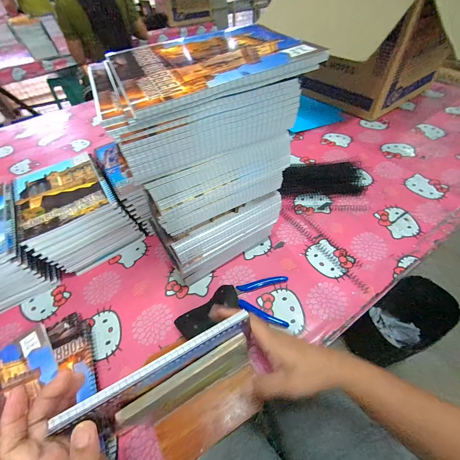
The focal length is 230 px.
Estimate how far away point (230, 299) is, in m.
0.370
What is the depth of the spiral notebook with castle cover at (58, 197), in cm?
44.0
